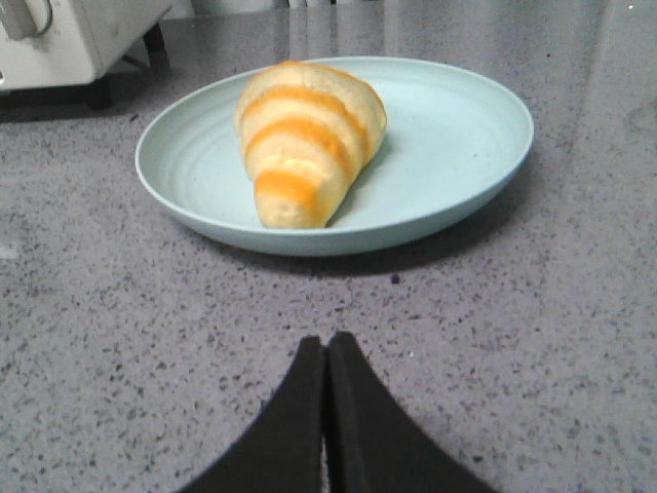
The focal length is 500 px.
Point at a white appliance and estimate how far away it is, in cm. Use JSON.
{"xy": [55, 41], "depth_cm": 33.0}
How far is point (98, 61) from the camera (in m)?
0.35
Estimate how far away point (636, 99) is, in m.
0.32
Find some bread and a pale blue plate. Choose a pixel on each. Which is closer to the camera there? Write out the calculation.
Bread: at (311, 122), depth ≈ 23.6 cm
Pale blue plate: at (459, 136), depth ≈ 28.9 cm
Compare the depths: 23.6 < 28.9
Closer: bread
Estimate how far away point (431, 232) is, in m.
0.20
